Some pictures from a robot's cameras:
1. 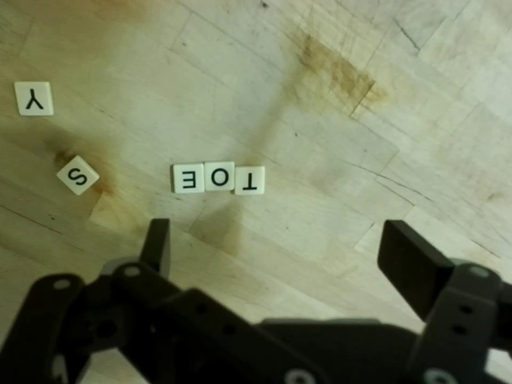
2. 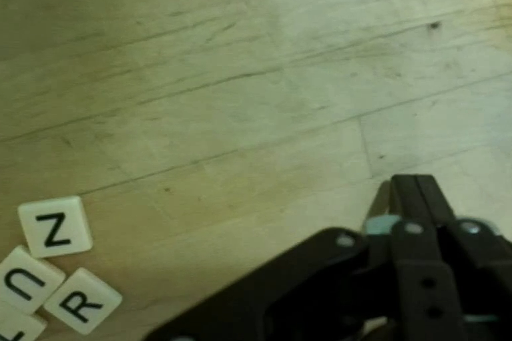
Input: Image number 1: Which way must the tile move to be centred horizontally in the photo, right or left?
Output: Right
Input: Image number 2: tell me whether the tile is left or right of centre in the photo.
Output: Left
